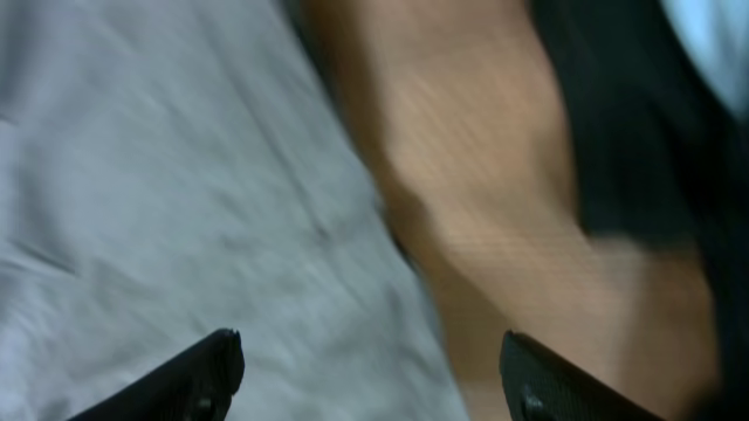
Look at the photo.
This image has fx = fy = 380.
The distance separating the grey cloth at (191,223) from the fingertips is 14.3 centimetres.
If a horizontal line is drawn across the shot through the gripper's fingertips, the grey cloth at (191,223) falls above it.
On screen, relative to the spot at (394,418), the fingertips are higher.
